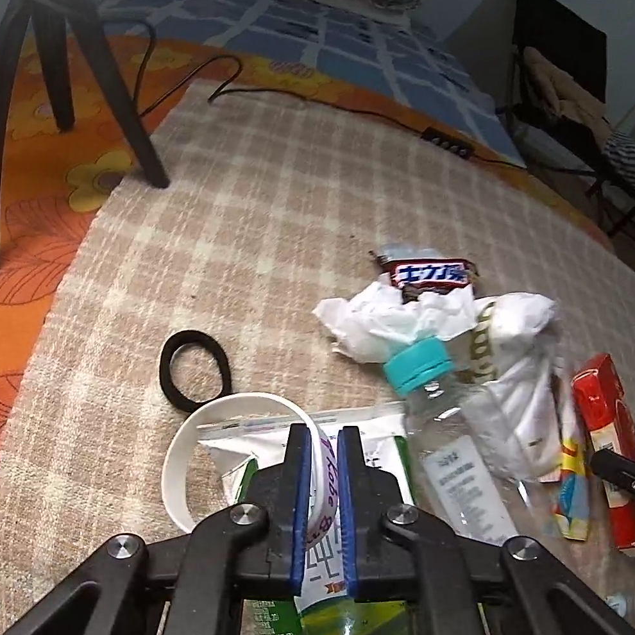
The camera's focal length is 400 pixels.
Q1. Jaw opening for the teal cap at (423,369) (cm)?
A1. 2.0

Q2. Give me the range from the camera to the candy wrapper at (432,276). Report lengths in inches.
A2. 10.0

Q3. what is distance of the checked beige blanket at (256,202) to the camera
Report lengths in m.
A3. 0.256

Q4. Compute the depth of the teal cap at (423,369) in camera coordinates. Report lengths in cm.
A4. 18.3

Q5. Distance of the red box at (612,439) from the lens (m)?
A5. 0.201

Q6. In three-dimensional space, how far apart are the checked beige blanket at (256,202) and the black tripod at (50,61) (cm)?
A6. 18.3

